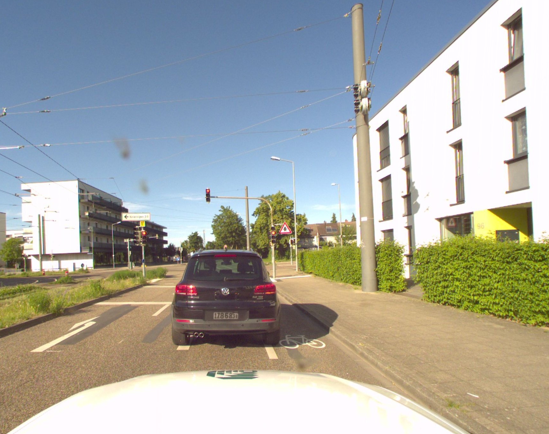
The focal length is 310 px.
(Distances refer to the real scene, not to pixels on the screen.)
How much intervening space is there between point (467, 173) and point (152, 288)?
1354cm

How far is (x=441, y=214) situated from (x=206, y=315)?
12.2 metres

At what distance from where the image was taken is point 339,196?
33.2 metres

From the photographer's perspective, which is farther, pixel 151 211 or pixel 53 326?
pixel 151 211

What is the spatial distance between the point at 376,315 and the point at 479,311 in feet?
7.33

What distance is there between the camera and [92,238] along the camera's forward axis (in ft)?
185

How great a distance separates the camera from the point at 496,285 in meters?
6.83

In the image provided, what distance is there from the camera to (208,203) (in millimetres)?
19466

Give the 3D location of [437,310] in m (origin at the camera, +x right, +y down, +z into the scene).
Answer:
(3.56, 2.11, 7.38)

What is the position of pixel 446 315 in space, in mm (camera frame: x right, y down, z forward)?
(3454, 2041, 6795)

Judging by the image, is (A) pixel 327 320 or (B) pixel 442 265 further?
(B) pixel 442 265

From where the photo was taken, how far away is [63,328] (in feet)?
19.2

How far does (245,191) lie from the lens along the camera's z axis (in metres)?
52.4

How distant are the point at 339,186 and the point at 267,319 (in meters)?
29.7

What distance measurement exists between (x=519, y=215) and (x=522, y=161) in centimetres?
212

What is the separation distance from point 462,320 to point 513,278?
1172mm

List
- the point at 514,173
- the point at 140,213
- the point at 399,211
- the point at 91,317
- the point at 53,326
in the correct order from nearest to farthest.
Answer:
the point at 53,326 → the point at 91,317 → the point at 514,173 → the point at 399,211 → the point at 140,213

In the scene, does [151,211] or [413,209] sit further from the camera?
[151,211]

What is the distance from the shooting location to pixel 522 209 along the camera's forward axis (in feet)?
38.9

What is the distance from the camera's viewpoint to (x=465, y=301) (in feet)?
25.1

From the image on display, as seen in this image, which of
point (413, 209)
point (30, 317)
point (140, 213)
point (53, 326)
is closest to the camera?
point (53, 326)

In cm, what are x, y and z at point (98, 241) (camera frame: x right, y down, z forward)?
(-3657, 479, 5884)

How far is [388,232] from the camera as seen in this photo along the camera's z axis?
60.1ft
